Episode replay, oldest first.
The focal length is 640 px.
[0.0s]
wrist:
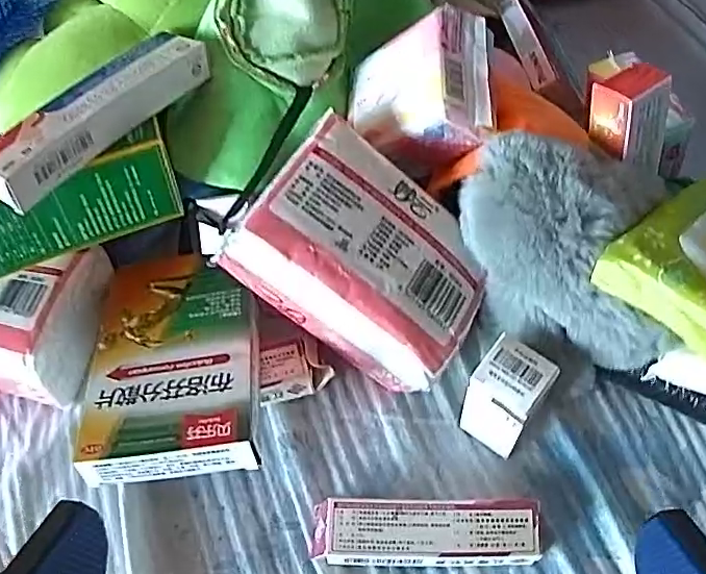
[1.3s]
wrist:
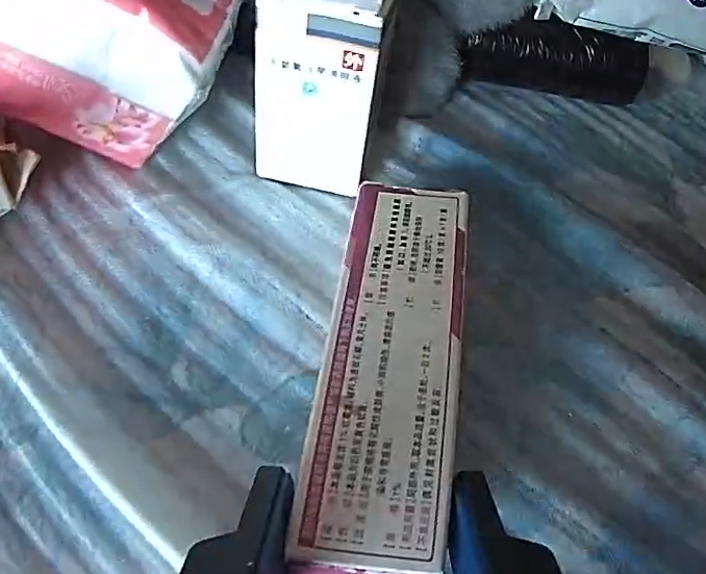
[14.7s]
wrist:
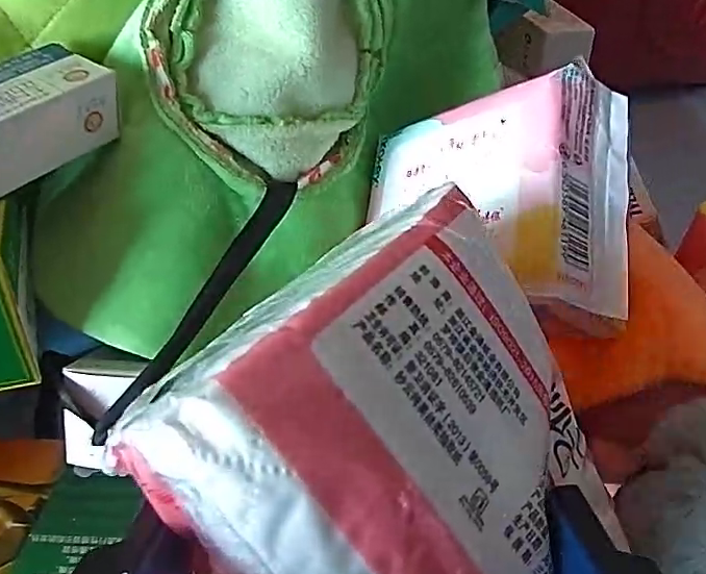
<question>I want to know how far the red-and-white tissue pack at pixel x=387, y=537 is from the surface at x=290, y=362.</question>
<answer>0.028 m</answer>
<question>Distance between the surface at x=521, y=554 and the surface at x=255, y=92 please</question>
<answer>0.148 m</answer>
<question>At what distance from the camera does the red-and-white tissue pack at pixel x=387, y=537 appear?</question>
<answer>0.084 m</answer>
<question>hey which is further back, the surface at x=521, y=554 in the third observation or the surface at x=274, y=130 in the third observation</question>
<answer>the surface at x=274, y=130 in the third observation</answer>
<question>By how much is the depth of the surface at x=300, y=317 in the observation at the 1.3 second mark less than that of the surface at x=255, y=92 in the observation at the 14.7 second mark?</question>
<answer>0.027 m</answer>
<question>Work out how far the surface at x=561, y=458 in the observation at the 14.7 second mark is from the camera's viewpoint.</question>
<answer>0.115 m</answer>
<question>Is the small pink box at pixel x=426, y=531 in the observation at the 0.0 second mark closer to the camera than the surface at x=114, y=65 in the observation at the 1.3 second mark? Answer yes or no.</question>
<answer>no</answer>
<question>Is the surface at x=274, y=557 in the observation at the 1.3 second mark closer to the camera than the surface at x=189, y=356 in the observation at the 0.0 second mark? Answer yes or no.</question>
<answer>yes</answer>
